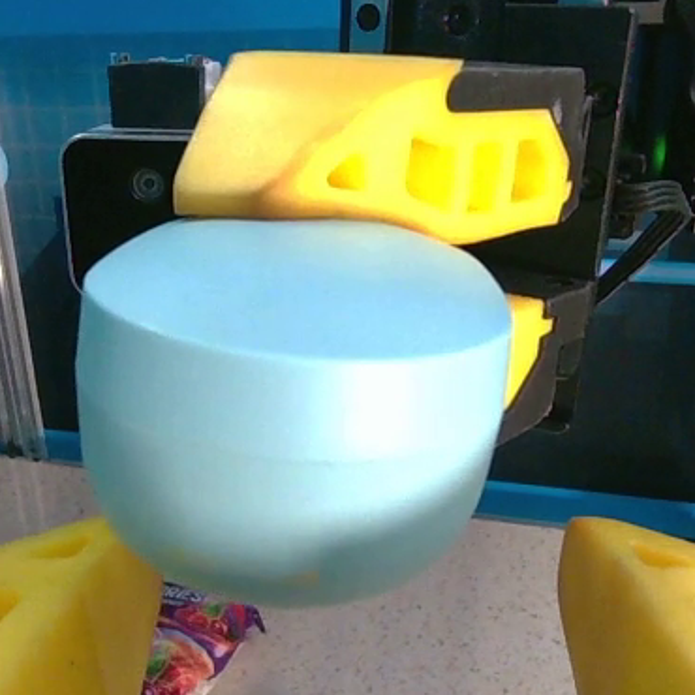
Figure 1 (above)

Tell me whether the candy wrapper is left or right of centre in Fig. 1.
Left.
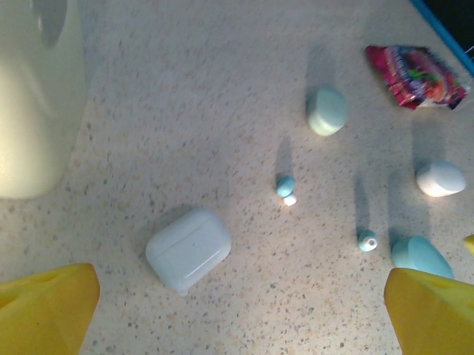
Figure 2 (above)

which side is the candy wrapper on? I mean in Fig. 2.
Right.
